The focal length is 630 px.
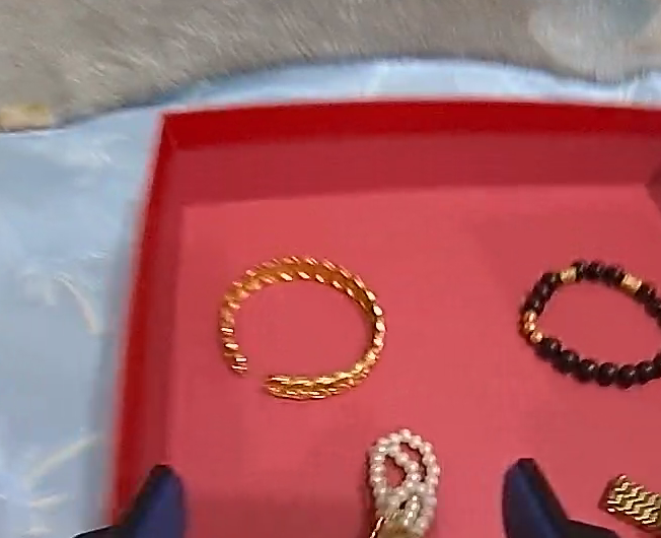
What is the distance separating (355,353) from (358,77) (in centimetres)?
19.2

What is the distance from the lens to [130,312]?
165 millimetres

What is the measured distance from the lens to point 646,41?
0.32m

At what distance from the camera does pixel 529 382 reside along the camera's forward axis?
0.691ft

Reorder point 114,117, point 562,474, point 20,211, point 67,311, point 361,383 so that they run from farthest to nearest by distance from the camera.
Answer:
point 114,117 → point 20,211 → point 67,311 → point 361,383 → point 562,474

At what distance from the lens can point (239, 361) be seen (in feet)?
0.69

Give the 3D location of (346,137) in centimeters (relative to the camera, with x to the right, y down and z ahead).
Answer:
(0.6, -5.4, 25.4)

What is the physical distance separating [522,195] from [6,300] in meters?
0.23

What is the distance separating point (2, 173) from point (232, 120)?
150 mm

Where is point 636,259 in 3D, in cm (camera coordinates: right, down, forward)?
(13.5, -0.6, 25.3)

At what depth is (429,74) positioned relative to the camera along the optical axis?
34.5 centimetres

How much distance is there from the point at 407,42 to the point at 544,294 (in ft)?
0.59

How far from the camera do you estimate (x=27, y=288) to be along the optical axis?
24.3cm

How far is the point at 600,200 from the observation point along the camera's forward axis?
0.915ft

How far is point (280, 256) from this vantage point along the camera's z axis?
25.0 cm

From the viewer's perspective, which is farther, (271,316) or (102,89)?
(102,89)

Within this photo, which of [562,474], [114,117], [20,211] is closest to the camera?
[562,474]

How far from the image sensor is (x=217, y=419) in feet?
0.65

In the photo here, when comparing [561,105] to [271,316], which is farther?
[561,105]

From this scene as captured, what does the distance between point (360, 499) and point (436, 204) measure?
0.14 meters

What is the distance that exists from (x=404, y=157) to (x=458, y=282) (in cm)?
6.0

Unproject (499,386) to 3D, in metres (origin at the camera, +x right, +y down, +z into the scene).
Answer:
(0.059, 0.041, 0.210)
